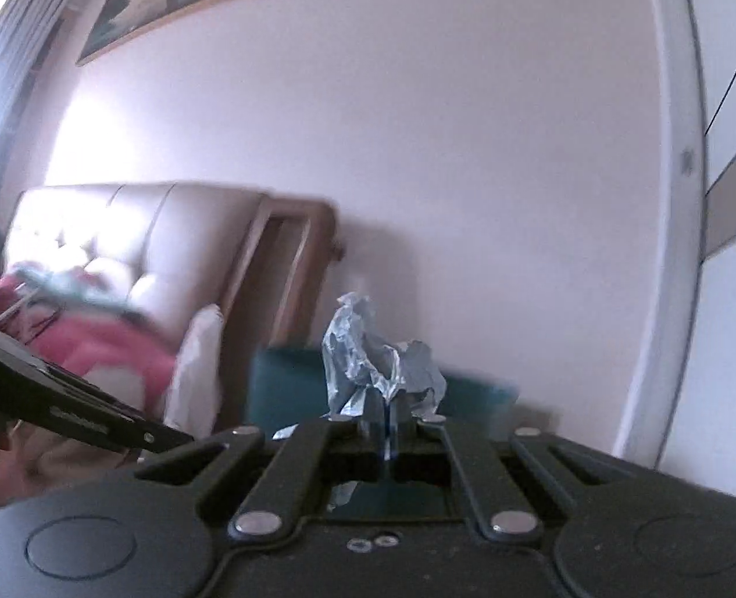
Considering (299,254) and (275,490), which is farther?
(299,254)

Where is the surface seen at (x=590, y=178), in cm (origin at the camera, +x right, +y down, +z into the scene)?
(34.2, -18.7, 58.1)

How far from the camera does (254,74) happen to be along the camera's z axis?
891mm

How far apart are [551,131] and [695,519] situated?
68.8 centimetres

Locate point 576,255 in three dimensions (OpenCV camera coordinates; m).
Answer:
(0.310, -0.065, 0.585)

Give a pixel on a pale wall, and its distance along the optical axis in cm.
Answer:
(455, 133), 68.1 cm

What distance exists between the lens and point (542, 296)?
603mm

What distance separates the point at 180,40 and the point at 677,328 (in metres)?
1.418

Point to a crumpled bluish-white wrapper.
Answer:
(379, 360)

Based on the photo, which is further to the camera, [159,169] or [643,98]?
[159,169]

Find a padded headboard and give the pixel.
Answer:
[124, 245]

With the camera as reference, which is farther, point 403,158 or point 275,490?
point 403,158

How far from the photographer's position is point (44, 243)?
3.486 feet

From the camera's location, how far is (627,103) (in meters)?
0.555

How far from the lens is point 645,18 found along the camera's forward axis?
20.89 inches

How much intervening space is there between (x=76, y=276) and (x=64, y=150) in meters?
0.892

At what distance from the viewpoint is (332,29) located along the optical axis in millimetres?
809

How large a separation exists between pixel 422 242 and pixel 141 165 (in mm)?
850

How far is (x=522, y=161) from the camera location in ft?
2.065

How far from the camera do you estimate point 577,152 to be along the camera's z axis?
591 mm
